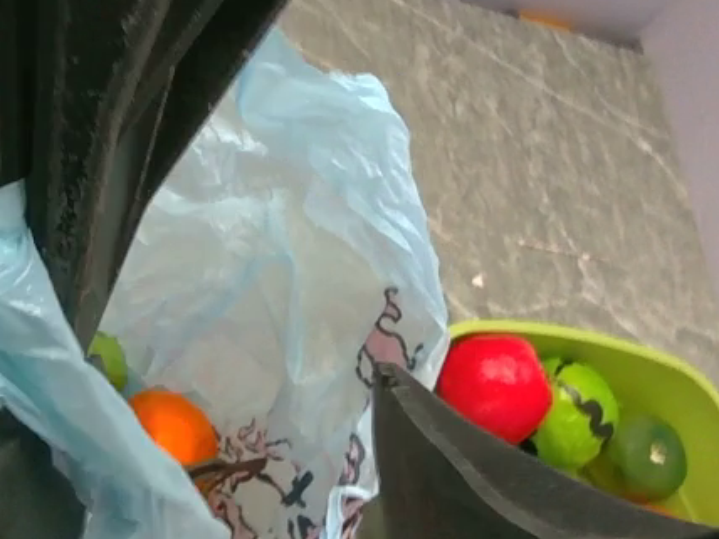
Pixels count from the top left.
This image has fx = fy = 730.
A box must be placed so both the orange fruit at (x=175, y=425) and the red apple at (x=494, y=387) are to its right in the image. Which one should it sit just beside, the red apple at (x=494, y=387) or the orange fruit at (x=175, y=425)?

The orange fruit

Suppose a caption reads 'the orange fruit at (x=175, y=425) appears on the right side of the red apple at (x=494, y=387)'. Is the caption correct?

No

